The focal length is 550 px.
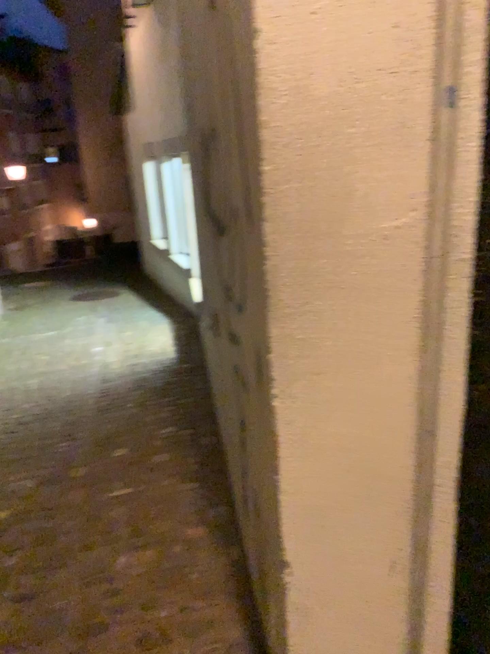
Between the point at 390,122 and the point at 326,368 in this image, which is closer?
the point at 390,122

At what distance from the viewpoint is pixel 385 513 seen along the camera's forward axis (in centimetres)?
97

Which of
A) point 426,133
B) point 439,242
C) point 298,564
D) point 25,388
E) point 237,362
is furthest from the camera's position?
point 25,388

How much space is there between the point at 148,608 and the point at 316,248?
1.36m

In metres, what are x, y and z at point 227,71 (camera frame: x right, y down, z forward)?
(-0.03, -0.42, 0.92)

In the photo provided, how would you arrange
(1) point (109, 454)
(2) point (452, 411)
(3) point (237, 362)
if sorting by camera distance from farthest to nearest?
(1) point (109, 454), (3) point (237, 362), (2) point (452, 411)

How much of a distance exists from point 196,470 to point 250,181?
6.18 ft

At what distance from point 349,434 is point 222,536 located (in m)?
1.21

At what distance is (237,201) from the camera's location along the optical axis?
3.13ft

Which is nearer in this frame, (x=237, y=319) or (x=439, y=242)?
(x=439, y=242)

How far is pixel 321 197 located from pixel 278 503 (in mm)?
548

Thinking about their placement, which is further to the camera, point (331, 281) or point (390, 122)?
point (331, 281)

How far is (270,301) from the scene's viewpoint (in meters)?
0.87

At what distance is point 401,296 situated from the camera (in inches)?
33.2

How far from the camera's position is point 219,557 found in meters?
1.85

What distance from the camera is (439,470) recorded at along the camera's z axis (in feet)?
3.04

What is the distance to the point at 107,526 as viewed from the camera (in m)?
2.12

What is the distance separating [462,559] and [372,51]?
0.87m

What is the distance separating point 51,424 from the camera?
321 centimetres

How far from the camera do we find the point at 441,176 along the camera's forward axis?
79 centimetres

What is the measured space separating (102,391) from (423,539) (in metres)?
3.02

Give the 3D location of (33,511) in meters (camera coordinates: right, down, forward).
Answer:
(-0.89, 0.80, 2.29)

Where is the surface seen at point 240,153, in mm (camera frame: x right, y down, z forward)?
(-6, -266, 872)
